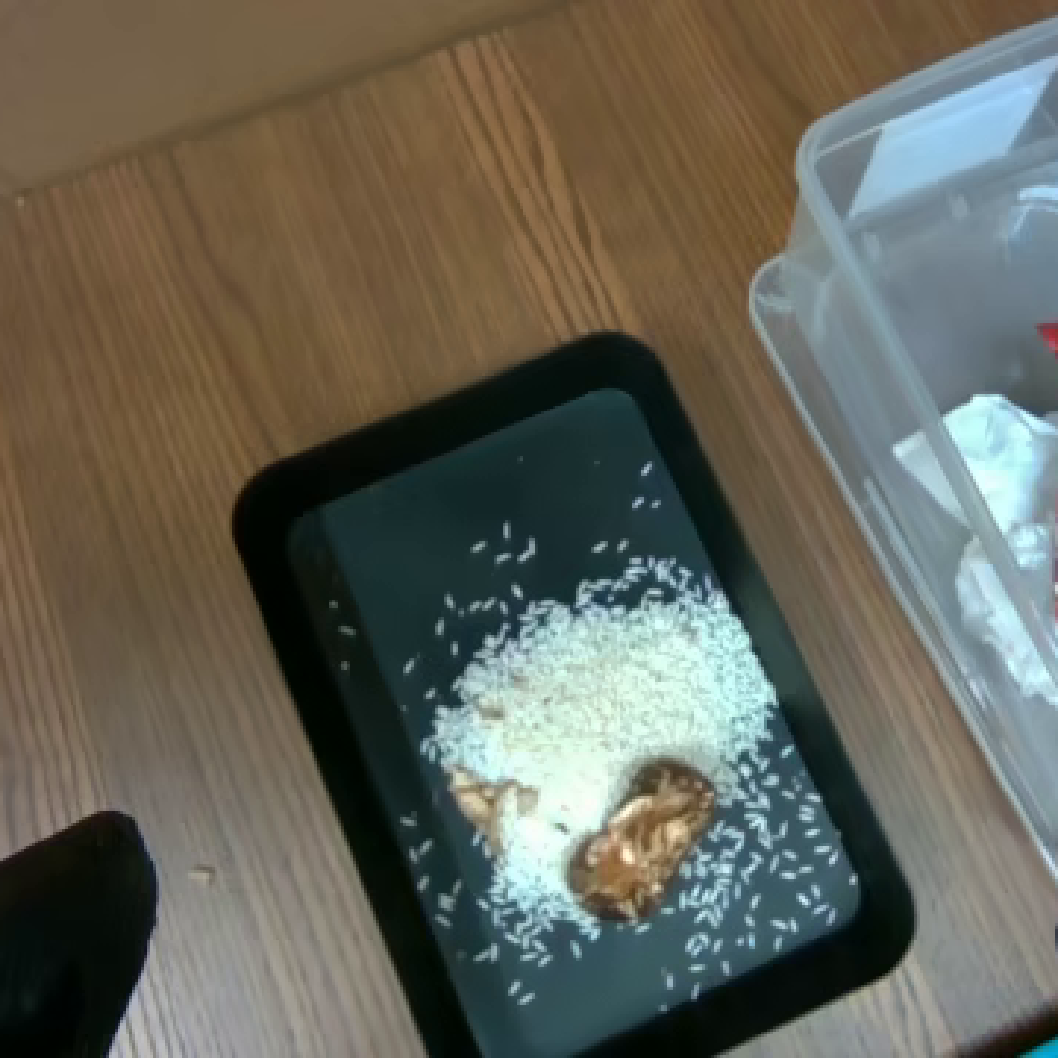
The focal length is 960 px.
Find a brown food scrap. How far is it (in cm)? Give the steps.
Pixel: (624, 865)
Edges: (597, 912), (688, 765)
Size in pixels = √((688 - 597)² + (912 - 765)²) = 173 px
True size ≈ 6.9 cm
Distance from the camera = focal length × true size / size in pixels = 960 × 6.9 / 173 = 38.3 cm
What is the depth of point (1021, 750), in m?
0.398
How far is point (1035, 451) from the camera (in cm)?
39.9
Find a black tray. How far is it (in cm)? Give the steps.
Pixel: (533, 454)
Edges: (341, 821), (790, 638)
Size in pixels = √((790 - 341)² + (821 - 638)²) = 485 px
True size ≈ 20.1 cm
Distance from the camera = focal length × true size / size in pixels = 960 × 20.1 / 485 = 39.8 cm
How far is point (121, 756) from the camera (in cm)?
39.5
